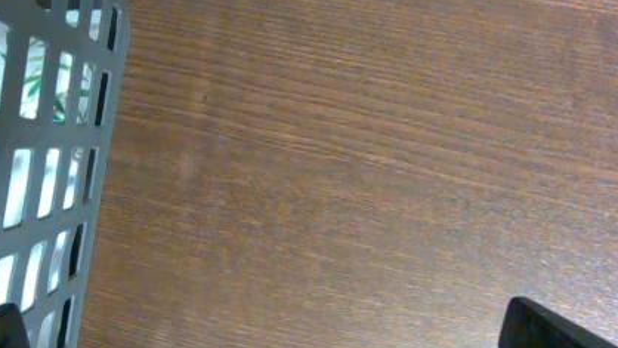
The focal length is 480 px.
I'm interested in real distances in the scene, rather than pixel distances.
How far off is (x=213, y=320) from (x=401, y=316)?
0.351ft

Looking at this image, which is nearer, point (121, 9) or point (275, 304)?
point (121, 9)

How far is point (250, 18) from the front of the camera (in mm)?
273

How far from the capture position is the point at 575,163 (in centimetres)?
27.3

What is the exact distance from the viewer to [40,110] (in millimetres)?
155

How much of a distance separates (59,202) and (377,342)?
0.18 m

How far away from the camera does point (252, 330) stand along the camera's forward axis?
277 mm

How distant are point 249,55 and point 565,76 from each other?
0.574 ft

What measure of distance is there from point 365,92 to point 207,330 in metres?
0.16

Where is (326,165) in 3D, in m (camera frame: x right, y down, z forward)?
(0.009, -0.005, 0.275)

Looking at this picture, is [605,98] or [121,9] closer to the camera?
[121,9]

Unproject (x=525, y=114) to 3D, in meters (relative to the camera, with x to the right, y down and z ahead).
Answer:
(0.118, -0.033, 0.273)

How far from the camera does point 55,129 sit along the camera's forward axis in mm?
169

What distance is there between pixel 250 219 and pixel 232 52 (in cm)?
9.7

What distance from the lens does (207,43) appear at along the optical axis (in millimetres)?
274

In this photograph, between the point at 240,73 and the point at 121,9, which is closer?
the point at 121,9

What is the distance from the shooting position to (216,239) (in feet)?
0.91

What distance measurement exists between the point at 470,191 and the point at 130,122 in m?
0.20

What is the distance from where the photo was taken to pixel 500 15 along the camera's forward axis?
0.27m

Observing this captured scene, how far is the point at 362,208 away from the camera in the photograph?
275 millimetres

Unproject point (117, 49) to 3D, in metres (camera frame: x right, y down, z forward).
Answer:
(-0.102, -0.066, 0.245)
